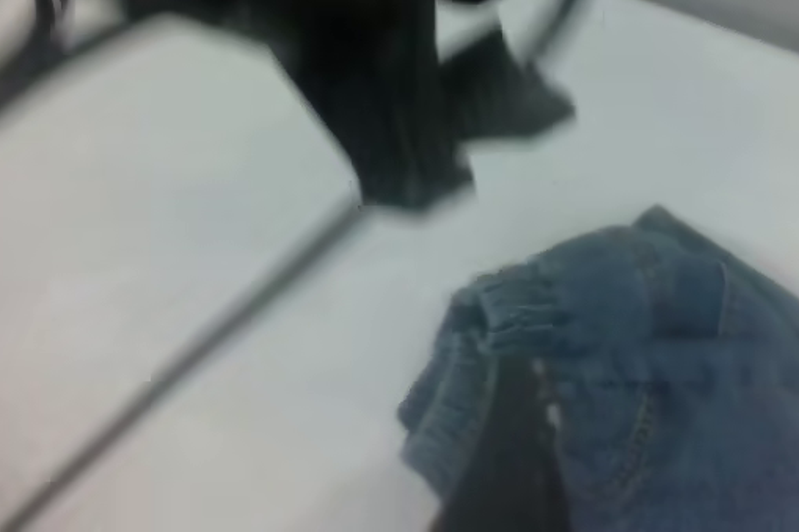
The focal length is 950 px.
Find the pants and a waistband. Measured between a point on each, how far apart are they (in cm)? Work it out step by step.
Pants: at (733, 391), depth: about 48.8 cm
Waistband: at (476, 360), depth: about 54.8 cm
Offset across the image: about 12.8 cm
Depth offset = 54.8 - 48.8 = 6.0 cm
Distance = sqrt(offset across the image^2 + depth offset^2) = sqrt(12.8^2 + 6.0^2) = 14.1 cm
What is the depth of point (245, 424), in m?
0.60
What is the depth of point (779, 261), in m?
0.55
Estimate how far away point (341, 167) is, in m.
0.68
